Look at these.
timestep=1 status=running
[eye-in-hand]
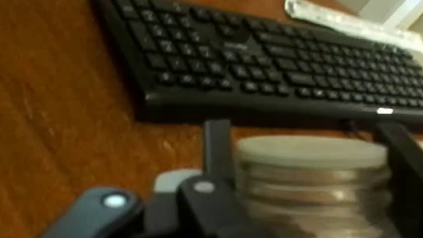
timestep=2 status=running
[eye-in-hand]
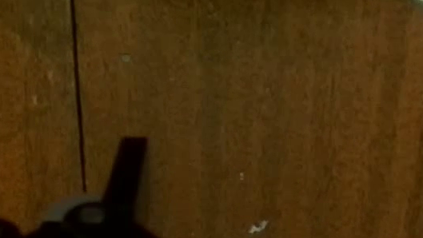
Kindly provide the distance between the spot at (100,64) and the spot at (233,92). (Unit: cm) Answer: 6.4 cm
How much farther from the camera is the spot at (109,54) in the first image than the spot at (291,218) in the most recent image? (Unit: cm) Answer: 13.0 cm
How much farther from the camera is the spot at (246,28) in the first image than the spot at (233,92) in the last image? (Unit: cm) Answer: 27.5 cm
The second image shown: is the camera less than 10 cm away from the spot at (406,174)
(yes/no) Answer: no
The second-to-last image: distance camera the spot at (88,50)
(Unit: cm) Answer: 42.6 cm
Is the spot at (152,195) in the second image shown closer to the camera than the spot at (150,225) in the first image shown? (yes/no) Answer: no
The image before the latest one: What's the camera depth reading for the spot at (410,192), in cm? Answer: 14.2 cm
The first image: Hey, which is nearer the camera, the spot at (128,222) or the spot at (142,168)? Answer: the spot at (128,222)
